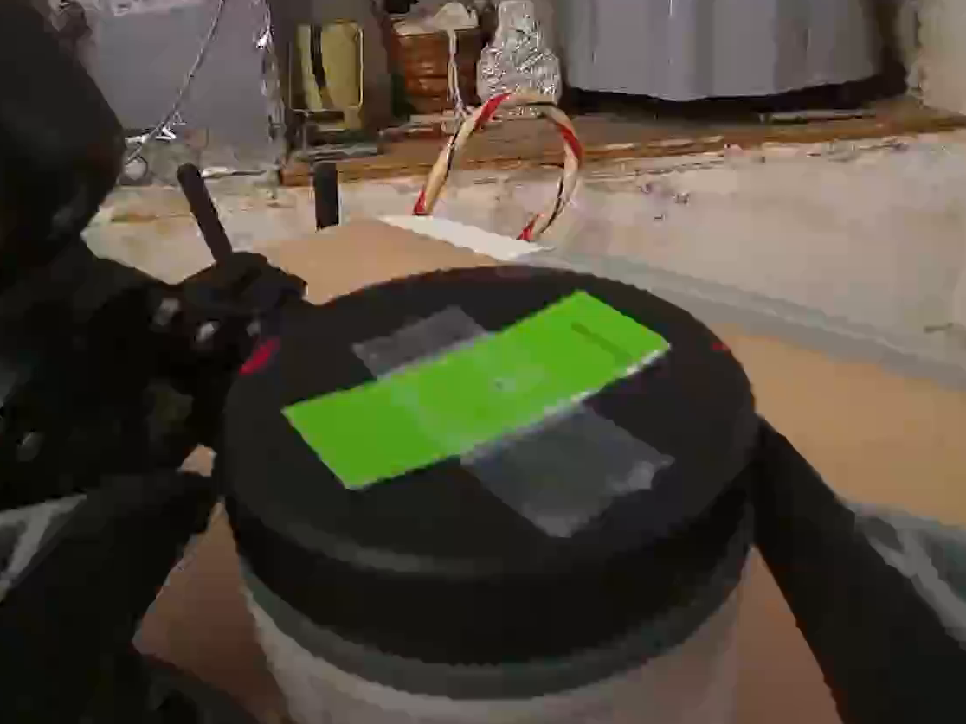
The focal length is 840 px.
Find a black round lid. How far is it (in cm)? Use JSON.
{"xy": [424, 564], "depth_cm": 8.4}
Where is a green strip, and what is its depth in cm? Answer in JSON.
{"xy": [470, 397], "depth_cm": 10.8}
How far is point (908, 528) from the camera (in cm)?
8.3
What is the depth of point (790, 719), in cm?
14.8
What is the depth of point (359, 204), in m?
1.247
